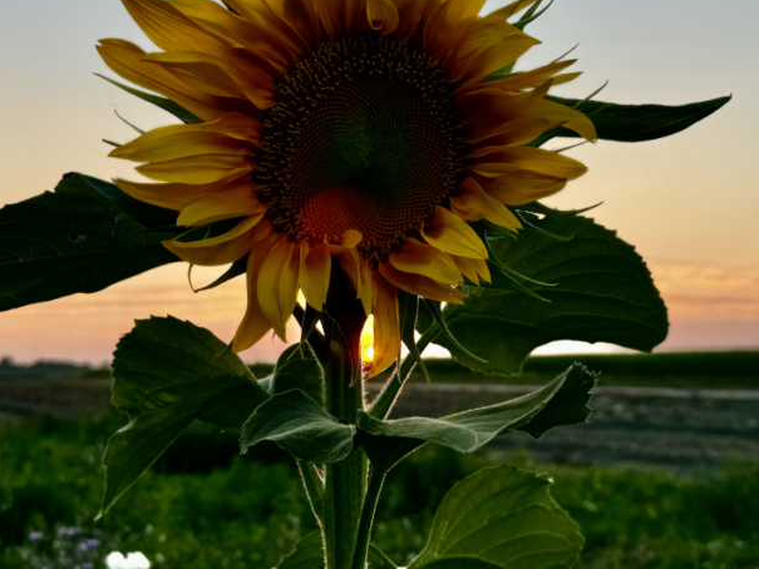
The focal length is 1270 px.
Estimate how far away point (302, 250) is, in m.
0.559
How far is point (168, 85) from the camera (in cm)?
55.8
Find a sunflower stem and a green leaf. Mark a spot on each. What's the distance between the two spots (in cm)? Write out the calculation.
Sunflower stem: pixel (344, 410), depth ≈ 58.7 cm
Green leaf: pixel (31, 253), depth ≈ 57.5 cm
Offset across the image ≈ 15.9 cm
Depth offset = 58.7 − 57.5 = 1.2 cm
Distance = √(offset across the image² + depth offset²) = √(15.9² + 1.2²) = 15.9 cm
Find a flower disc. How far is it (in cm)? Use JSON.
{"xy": [361, 146], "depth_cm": 58.6}
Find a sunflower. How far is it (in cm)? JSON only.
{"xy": [345, 104], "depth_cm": 58.5}
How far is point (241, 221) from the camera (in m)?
0.574
